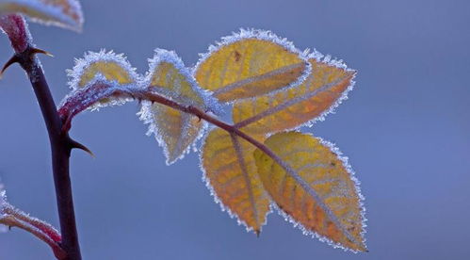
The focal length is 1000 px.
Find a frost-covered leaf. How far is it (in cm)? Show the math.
Position in the image: (314, 187)
Edge pixels: (270, 137), (365, 250)
Apparent span = sqrt((365 - 270)^2 + (250 - 137)^2) = 148 px
Real span ≈ 3.2 cm
Depth = focal length * real span / apparent span = 1000 * 3.2 / 148 = 21.6 cm
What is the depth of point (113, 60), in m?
0.219
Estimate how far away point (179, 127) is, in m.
0.213
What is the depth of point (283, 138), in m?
0.224
